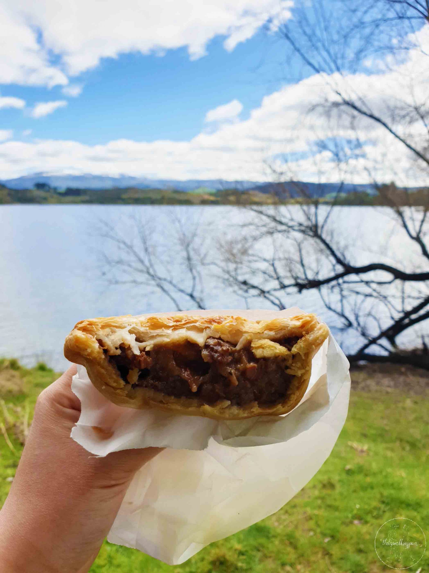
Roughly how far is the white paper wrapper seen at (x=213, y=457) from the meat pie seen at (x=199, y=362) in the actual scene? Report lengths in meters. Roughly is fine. 0.08
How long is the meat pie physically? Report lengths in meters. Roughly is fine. 0.09
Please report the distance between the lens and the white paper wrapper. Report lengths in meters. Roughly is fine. 0.27
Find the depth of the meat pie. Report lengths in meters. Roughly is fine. 0.21
